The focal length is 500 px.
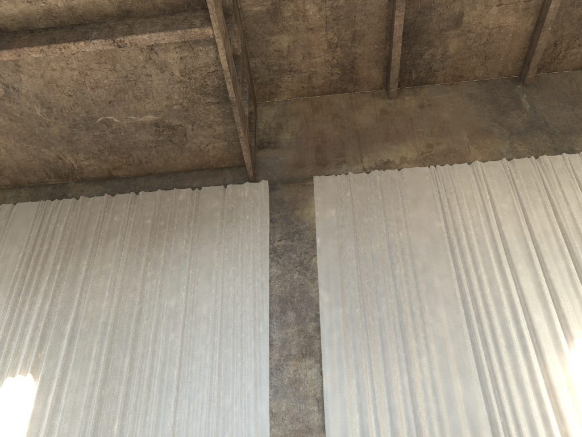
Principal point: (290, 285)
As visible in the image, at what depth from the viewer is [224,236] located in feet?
33.4

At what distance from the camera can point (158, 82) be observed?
9.56 m

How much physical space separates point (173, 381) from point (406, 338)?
13.4 ft

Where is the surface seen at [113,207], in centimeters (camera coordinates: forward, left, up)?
(1094, 388, 171)

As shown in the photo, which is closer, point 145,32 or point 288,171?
point 145,32

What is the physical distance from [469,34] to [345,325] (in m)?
7.43

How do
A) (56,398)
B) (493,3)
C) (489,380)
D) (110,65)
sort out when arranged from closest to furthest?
(489,380) < (56,398) < (110,65) < (493,3)

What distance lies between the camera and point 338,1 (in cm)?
1053

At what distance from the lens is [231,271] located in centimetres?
970

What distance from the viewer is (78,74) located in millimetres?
9375

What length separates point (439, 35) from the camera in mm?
11221

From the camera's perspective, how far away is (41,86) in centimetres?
958

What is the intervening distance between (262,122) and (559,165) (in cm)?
669

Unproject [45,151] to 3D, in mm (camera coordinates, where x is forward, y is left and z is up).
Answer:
(10934, 5381, 2953)

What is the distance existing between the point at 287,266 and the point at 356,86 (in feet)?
17.7

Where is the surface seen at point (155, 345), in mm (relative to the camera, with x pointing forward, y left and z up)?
(9056, 2458, -1078)

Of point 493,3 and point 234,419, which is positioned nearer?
point 234,419

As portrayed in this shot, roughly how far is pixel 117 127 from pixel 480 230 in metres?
7.66

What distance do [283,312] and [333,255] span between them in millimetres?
1500

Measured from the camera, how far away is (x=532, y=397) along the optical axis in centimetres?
788

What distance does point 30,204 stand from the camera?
36.9 feet

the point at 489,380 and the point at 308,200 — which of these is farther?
the point at 308,200

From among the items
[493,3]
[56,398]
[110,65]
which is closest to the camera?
[56,398]
